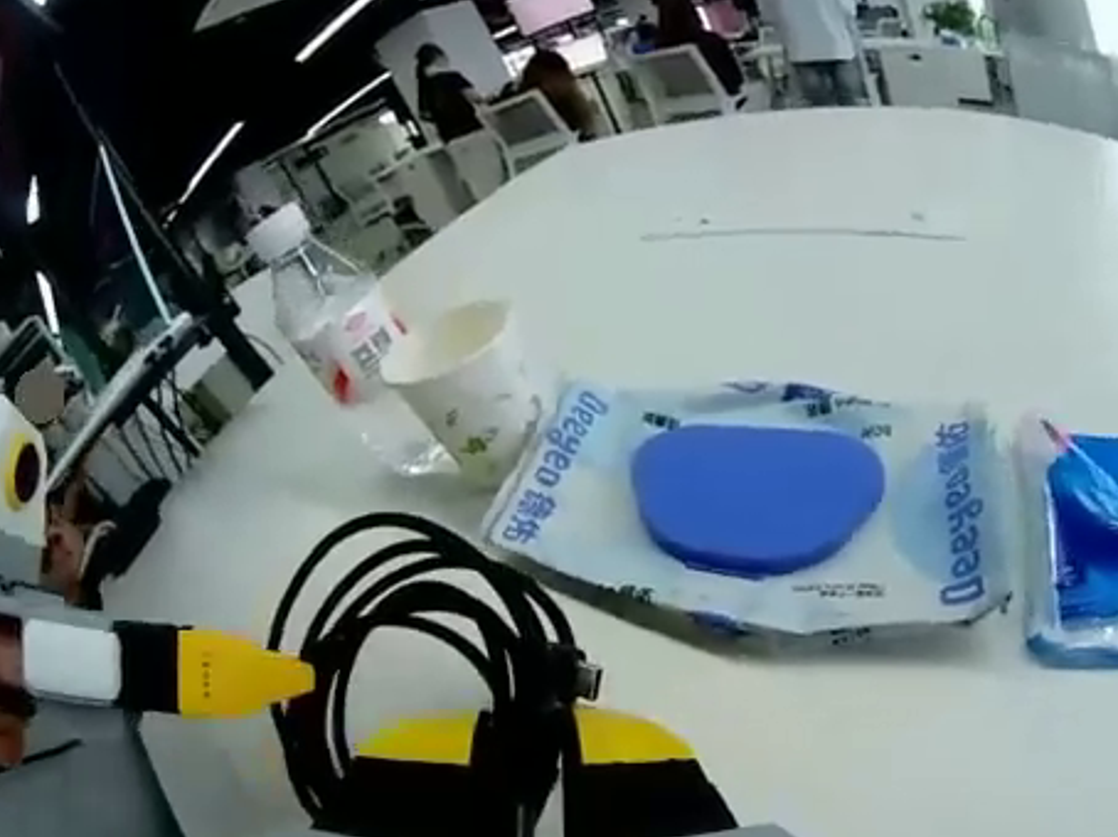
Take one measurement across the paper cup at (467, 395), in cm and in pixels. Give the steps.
Physical size ~ 5.7 cm
Edges: (428, 428), (521, 351)
Size in the image = sqrt((521 - 428)**2 + (428 - 351)**2) = 121 px
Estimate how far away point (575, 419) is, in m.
0.25
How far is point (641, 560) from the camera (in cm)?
19.7
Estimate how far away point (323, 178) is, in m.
4.87
